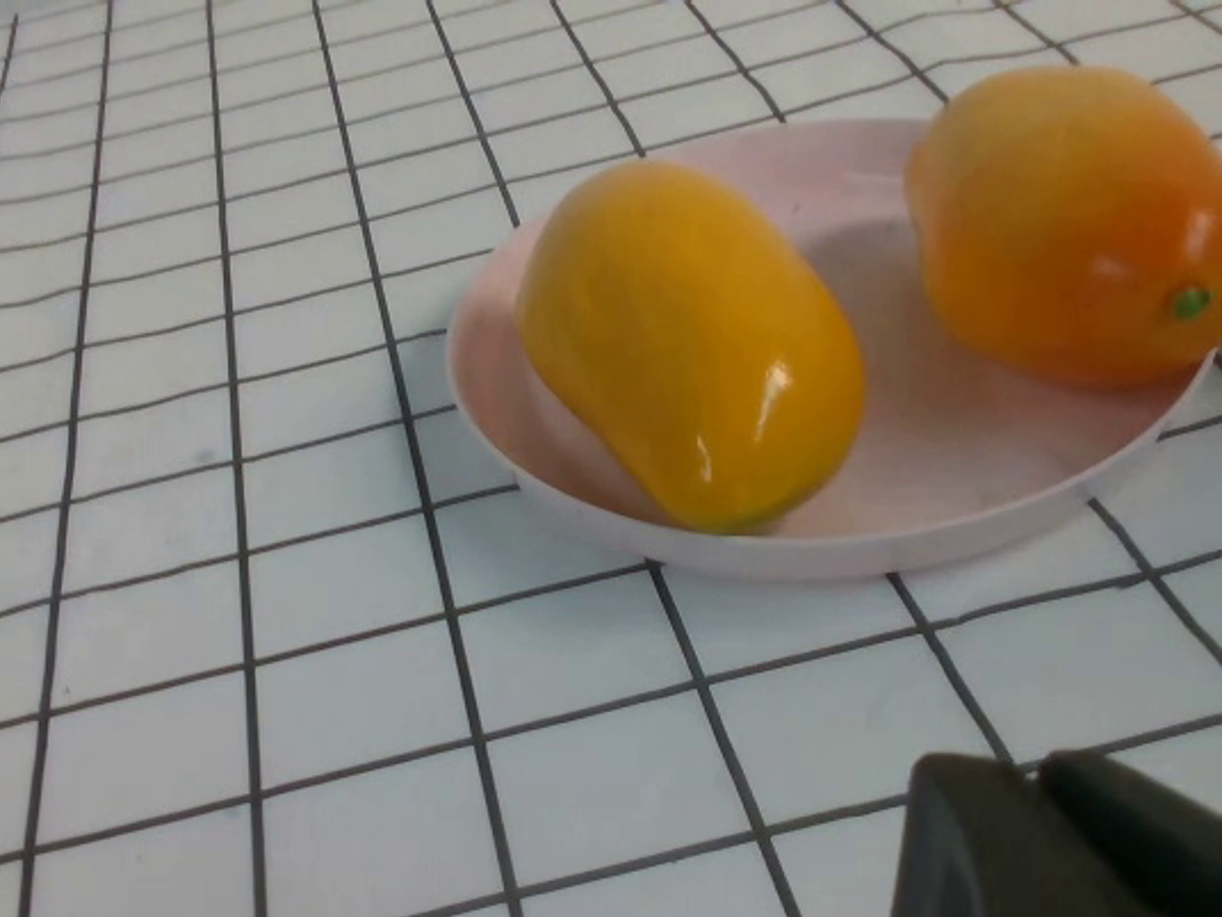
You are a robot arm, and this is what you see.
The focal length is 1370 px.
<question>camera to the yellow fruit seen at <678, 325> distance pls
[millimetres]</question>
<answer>289</answer>
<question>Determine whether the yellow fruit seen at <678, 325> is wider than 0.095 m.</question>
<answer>No</answer>
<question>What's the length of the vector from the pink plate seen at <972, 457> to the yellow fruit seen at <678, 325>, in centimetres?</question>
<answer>8.0</answer>
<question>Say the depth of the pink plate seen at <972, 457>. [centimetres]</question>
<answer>31.6</answer>
